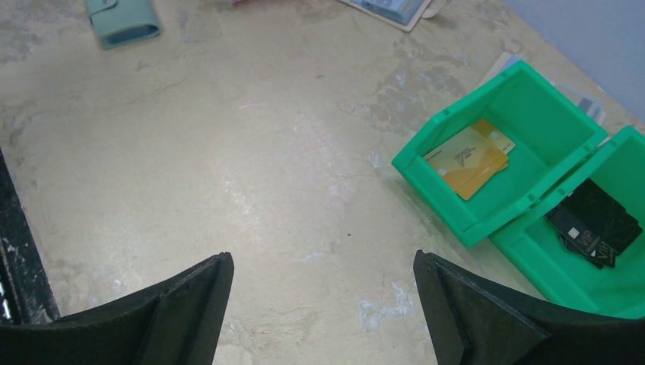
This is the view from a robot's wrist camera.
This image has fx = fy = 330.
The actual distance between point [59, 168] and point [93, 77] is close to 13.0 cm.
Between point [168, 303] and point [414, 65], the distance is 45.3 cm.
The estimated depth of point [59, 168] from the camera is 36.9 cm.
For point [338, 19] versus point [628, 211], closer to the camera is point [628, 211].
The range from the camera to point [325, 64] is 45.0 cm.
